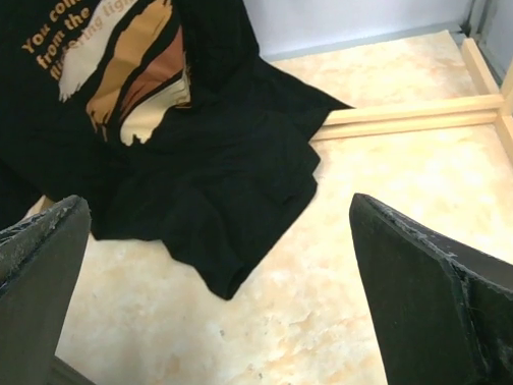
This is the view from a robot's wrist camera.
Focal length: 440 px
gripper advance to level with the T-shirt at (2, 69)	0.220 m.
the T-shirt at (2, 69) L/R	Left.
